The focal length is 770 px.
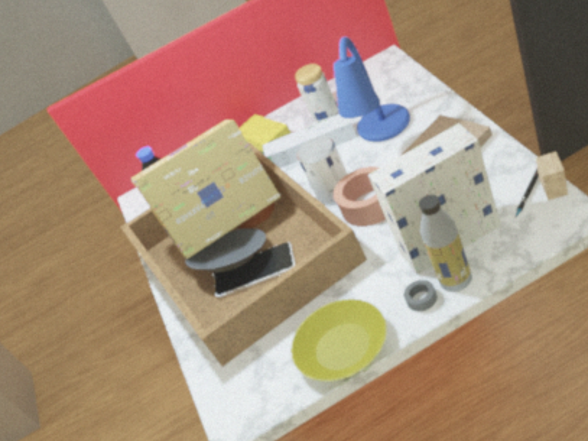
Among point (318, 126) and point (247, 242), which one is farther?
point (318, 126)

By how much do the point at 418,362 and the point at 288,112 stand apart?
2.887 feet

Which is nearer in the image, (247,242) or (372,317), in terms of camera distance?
(372,317)

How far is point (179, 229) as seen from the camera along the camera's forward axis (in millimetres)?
1400

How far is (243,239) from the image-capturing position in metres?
1.465

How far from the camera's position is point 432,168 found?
113.8cm

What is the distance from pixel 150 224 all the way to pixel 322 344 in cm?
49.7

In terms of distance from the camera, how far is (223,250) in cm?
146.1

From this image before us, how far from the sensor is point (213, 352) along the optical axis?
124.1 centimetres

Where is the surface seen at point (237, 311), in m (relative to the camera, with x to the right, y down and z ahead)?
(-0.088, 0.144, 1.234)

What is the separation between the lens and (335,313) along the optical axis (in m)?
1.234

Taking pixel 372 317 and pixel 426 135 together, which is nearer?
pixel 372 317

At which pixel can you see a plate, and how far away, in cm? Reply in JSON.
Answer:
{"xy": [228, 250], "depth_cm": 145.4}

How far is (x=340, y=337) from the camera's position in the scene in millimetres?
1208

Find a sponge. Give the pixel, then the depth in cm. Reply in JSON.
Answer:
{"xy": [263, 130], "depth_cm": 166.6}

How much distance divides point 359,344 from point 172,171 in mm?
462

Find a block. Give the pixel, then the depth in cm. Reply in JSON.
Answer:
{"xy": [552, 175], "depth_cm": 121.9}

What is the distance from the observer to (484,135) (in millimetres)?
1409

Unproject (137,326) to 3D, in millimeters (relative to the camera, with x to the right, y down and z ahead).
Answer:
(-548, 374, 2792)

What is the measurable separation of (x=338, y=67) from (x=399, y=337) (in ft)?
1.589

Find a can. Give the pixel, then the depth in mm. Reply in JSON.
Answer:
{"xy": [321, 167], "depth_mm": 1395}
